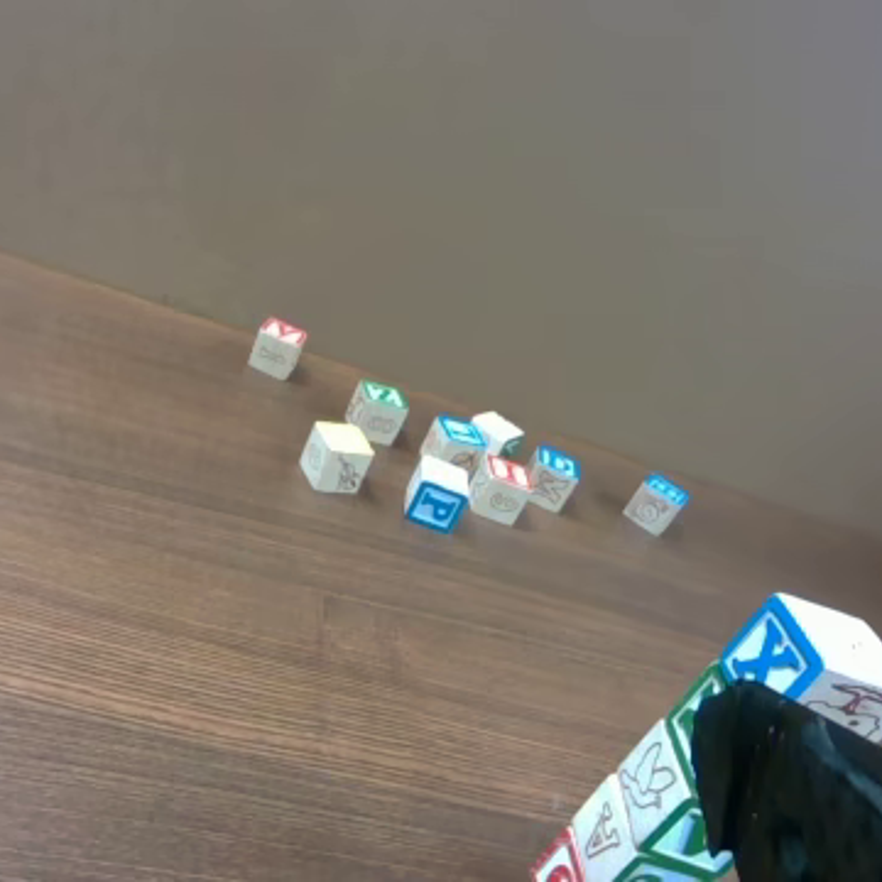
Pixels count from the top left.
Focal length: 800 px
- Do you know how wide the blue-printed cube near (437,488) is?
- approx. 0.037 m
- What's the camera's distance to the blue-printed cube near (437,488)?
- approx. 0.469 m
